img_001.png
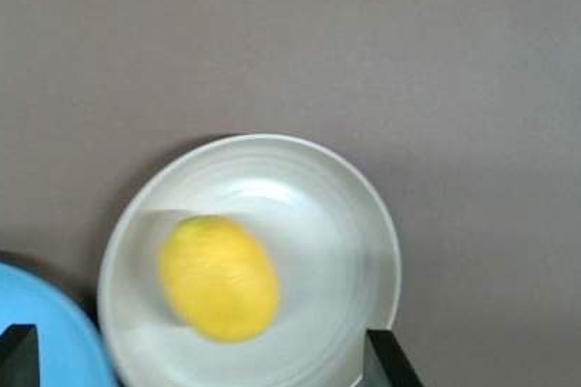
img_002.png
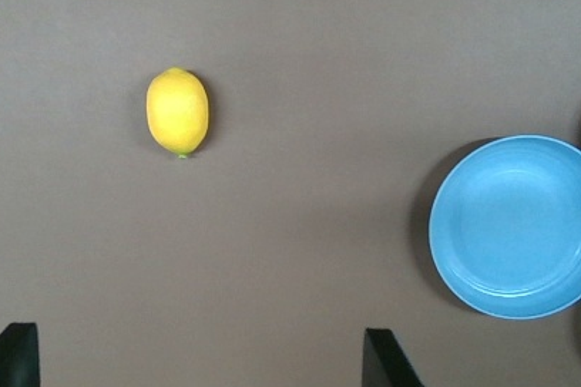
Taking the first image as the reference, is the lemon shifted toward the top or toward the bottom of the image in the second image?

Toward the top.

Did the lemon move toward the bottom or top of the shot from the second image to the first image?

Bottom.

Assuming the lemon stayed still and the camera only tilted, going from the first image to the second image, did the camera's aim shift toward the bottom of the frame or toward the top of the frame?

Toward the bottom of the frame.

